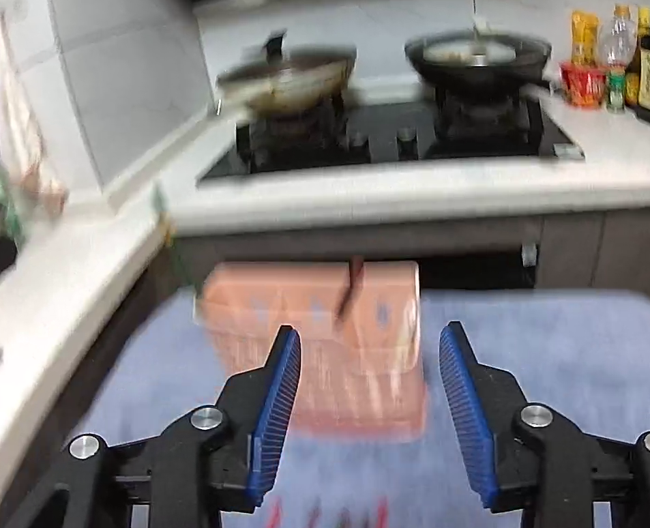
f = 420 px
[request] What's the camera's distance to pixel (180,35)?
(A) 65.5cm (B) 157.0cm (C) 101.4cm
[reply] (C) 101.4cm
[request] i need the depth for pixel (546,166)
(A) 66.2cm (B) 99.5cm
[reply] (A) 66.2cm
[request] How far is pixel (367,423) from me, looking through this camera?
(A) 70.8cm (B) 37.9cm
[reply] (B) 37.9cm
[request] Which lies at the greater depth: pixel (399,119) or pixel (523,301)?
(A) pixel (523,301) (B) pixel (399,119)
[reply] (B) pixel (399,119)
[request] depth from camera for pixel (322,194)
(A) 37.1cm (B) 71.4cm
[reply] (B) 71.4cm
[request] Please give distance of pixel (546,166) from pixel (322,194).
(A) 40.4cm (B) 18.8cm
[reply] (A) 40.4cm
